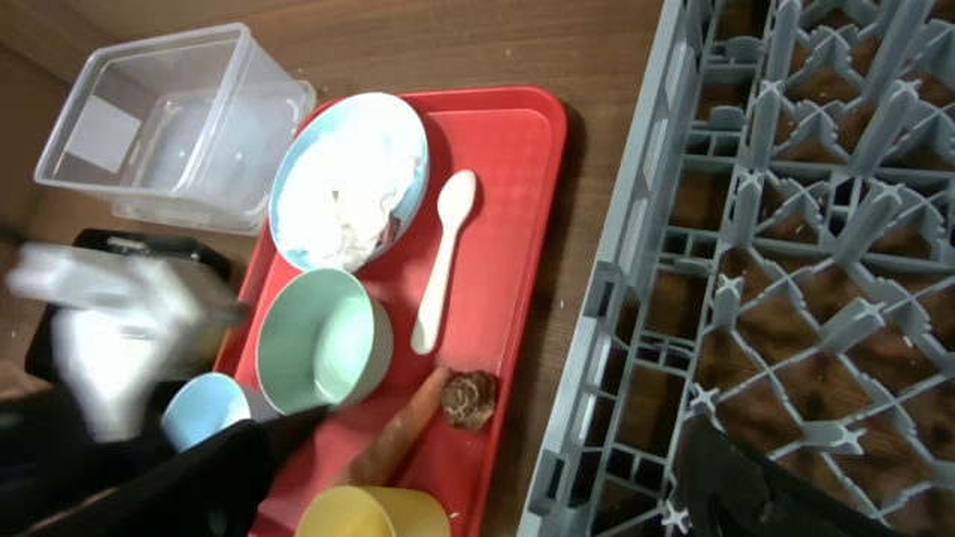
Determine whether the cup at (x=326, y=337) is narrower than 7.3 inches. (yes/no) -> yes
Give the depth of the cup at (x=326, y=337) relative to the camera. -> 16.2 inches.
